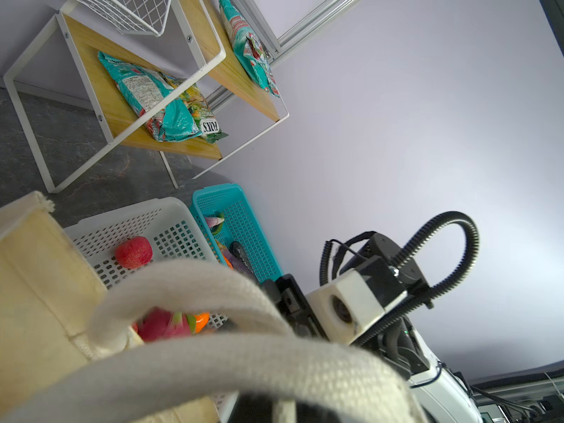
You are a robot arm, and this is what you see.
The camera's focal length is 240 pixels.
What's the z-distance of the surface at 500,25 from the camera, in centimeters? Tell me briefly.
Along the camera's viewing axis, the surface at 500,25 is 56.1 cm out.
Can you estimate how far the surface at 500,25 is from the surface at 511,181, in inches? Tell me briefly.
The distance from the surface at 511,181 to the surface at 500,25 is 13.6 in.
